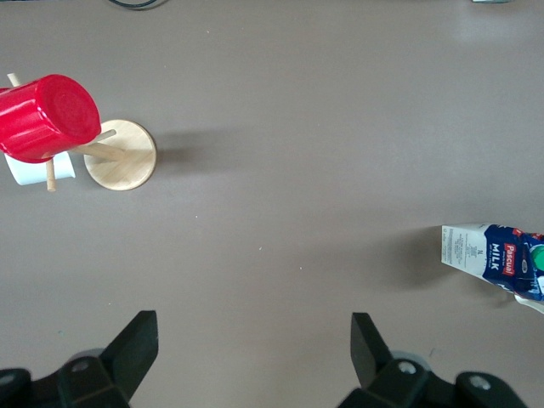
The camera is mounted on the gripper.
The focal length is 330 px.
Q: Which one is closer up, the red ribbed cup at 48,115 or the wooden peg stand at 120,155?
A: The red ribbed cup is the nearer one.
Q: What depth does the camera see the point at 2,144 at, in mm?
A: Approximately 300 millimeters.
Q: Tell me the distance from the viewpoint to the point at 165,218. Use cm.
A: The depth is 60.0 centimeters.
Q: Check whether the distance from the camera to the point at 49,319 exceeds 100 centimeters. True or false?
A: false
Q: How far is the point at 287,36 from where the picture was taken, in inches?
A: Maybe 23.1 inches.
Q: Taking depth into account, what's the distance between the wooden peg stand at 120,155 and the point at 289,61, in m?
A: 0.341 meters
